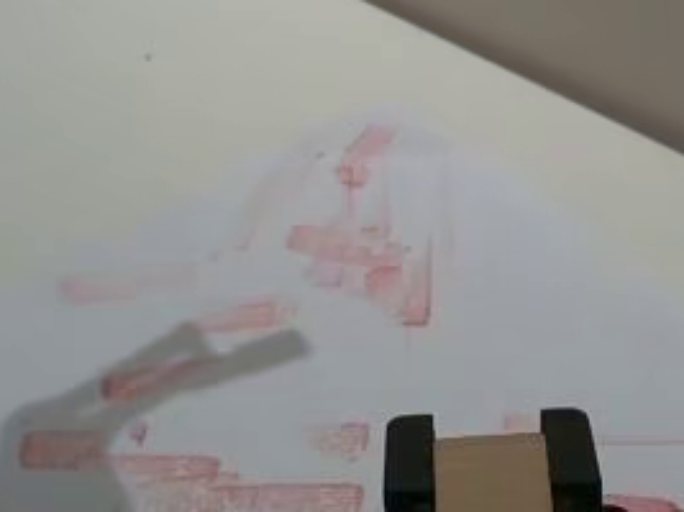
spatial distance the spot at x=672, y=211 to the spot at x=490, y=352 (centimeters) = 9
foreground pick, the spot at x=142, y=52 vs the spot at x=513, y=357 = spot at x=513, y=357
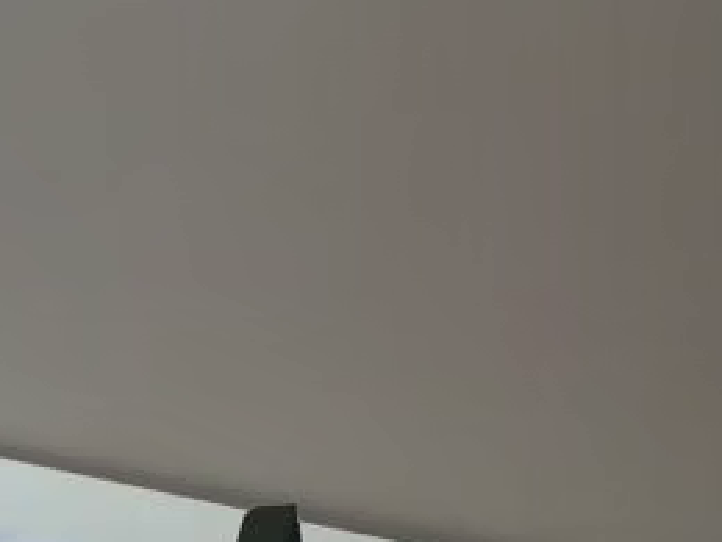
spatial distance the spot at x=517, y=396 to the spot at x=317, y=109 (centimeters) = 14
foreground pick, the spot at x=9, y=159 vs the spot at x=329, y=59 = spot at x=329, y=59
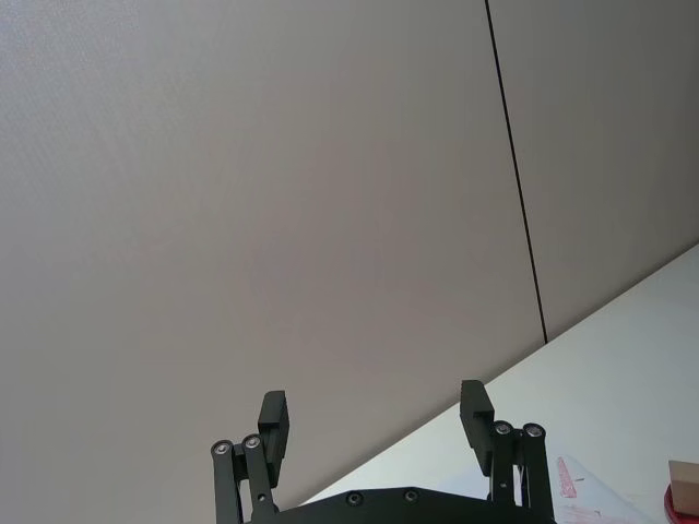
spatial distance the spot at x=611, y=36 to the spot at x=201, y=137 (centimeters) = 48
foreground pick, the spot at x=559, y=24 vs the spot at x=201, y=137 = spot at x=201, y=137
